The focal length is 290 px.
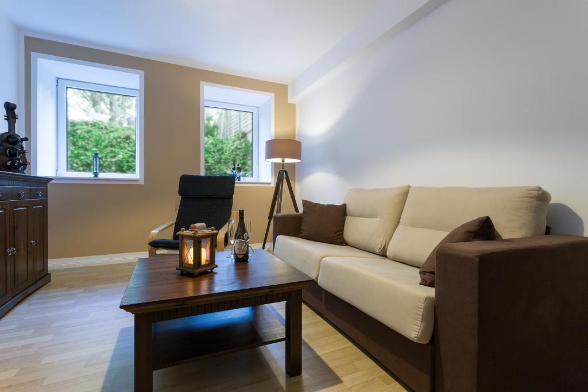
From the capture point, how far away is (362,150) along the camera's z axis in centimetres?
300

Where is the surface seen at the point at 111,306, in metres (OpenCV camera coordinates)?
(-1.36, 0.82, 2.13)

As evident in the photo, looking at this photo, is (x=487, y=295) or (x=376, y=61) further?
(x=376, y=61)

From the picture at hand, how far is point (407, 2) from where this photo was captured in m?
2.24

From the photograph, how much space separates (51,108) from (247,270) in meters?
3.38

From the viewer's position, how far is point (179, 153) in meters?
3.60

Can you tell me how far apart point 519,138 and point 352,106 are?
1.73 meters

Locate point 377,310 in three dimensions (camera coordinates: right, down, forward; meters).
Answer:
(0.38, 0.53, 1.32)

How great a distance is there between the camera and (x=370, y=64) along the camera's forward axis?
2869 mm

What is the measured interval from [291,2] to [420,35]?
3.70 feet

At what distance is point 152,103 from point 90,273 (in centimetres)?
202

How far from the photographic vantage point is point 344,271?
5.25ft

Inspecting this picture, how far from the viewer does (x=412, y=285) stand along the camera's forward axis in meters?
1.24

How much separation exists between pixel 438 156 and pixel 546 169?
0.70 metres

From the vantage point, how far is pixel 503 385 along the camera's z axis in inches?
39.9

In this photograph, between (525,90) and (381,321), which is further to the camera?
(525,90)

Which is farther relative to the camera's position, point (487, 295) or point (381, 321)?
point (381, 321)

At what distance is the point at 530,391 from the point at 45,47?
15.2 feet

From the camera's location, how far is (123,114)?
12.0 feet

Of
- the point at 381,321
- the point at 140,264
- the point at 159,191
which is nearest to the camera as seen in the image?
the point at 381,321

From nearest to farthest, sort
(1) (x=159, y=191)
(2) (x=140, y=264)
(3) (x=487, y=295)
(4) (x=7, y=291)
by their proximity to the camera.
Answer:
(3) (x=487, y=295) < (2) (x=140, y=264) < (4) (x=7, y=291) < (1) (x=159, y=191)

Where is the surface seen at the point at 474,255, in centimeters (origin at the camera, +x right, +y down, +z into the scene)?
(61, 20, 97)

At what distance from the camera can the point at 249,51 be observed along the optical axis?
10.9ft
